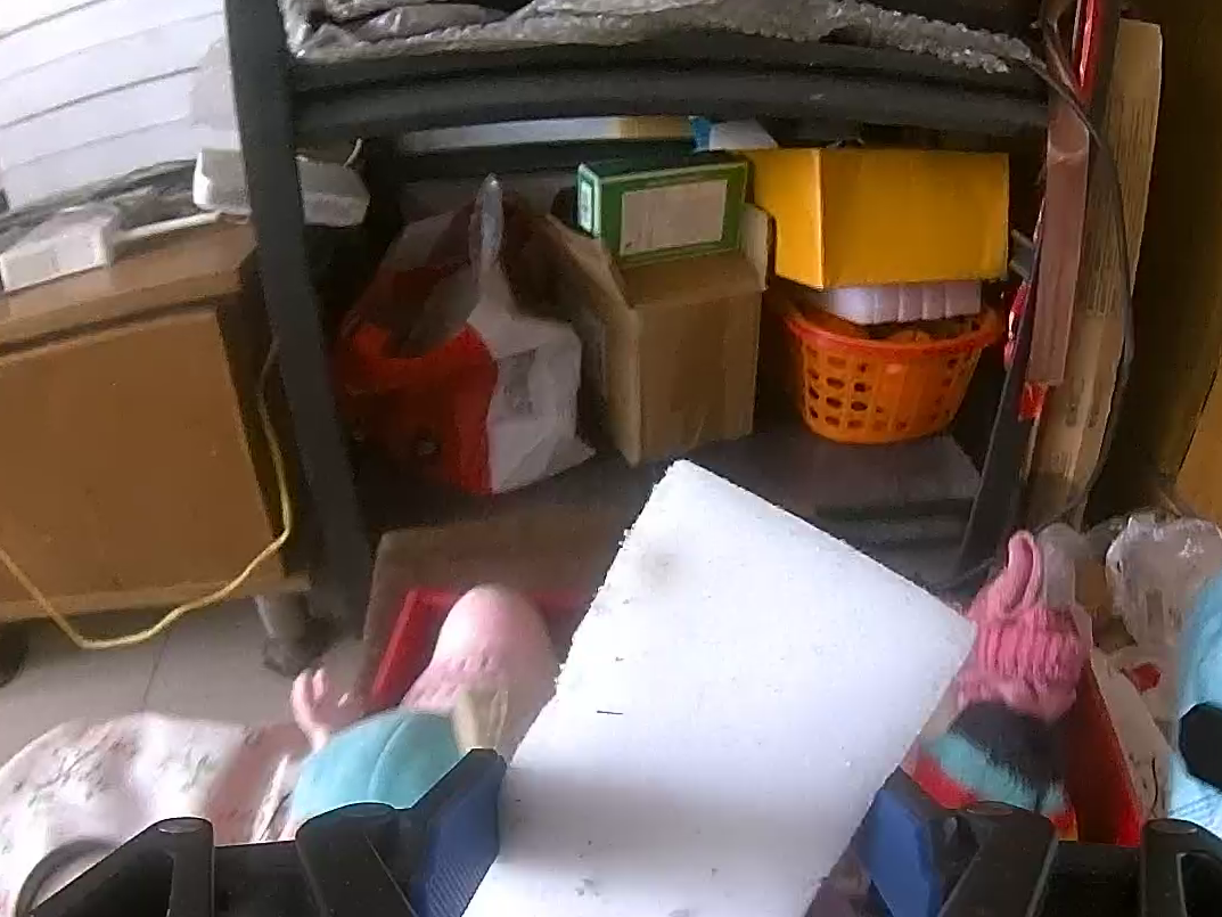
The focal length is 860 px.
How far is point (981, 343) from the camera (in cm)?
72.6
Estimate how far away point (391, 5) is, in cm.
39.2
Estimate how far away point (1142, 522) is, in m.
0.599
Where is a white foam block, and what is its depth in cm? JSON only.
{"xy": [751, 672], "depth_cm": 12.7}
